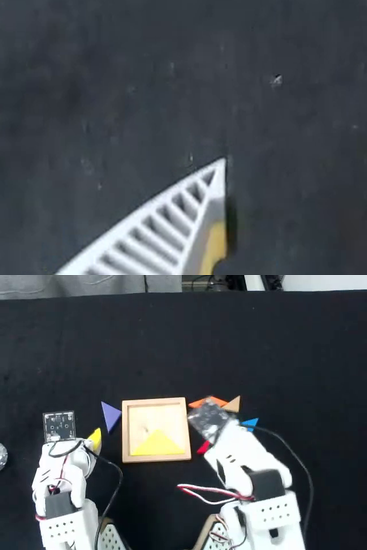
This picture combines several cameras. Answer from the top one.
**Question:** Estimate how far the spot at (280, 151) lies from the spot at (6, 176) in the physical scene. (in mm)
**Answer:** roughly 86 millimetres

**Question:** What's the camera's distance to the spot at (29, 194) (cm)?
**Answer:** roughly 19.0 centimetres

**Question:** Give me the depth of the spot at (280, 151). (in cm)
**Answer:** roughly 17.4 centimetres

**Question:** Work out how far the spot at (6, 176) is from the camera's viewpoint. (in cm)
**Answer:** roughly 19.5 centimetres

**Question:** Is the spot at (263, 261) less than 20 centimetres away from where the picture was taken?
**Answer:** yes

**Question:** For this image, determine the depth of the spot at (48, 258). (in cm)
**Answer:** roughly 18.0 centimetres

